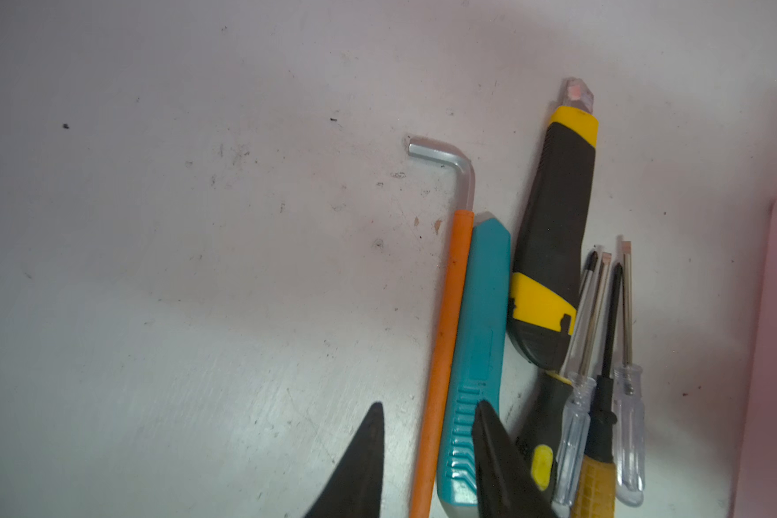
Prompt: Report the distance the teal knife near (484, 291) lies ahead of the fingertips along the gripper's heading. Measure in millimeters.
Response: 77 mm

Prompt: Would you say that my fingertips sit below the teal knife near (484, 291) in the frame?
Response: yes

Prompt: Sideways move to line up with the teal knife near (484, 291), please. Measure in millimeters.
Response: 34 mm to the right

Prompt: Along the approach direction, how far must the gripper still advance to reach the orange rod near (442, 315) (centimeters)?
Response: 7.1 cm

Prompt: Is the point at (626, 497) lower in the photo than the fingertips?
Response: yes

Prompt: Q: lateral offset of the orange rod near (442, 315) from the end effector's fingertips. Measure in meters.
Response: 0.010 m to the right

